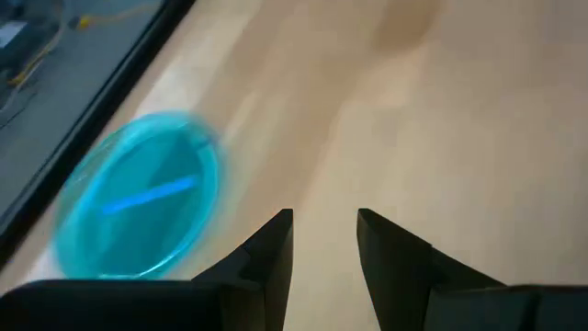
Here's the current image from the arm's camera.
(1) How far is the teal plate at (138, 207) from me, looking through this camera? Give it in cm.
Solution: 25.7 cm.
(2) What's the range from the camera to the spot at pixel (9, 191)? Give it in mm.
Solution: 322 mm.
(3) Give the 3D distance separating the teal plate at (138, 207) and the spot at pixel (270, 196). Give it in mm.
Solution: 123 mm.
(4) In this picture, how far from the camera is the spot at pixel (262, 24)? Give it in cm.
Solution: 32.5 cm.
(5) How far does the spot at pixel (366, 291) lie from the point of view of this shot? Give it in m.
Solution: 0.177 m.
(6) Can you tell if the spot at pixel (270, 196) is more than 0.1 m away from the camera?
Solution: Yes.
